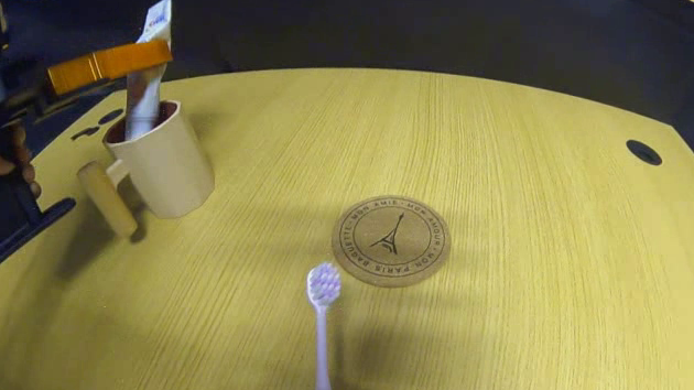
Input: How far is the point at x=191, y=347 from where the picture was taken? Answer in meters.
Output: 0.199 metres
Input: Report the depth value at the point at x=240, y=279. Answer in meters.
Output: 0.242 metres
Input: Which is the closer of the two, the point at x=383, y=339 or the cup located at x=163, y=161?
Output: The point at x=383, y=339
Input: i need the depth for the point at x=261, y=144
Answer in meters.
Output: 0.376 metres
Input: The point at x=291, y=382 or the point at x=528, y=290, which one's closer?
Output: The point at x=291, y=382
